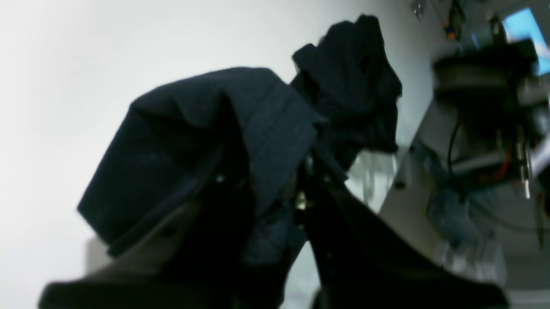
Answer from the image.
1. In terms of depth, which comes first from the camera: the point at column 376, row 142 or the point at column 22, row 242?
the point at column 22, row 242
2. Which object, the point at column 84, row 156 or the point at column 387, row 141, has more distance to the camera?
the point at column 387, row 141
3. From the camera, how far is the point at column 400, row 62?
502 millimeters
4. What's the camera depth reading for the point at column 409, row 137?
487 millimeters
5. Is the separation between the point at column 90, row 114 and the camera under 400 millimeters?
yep
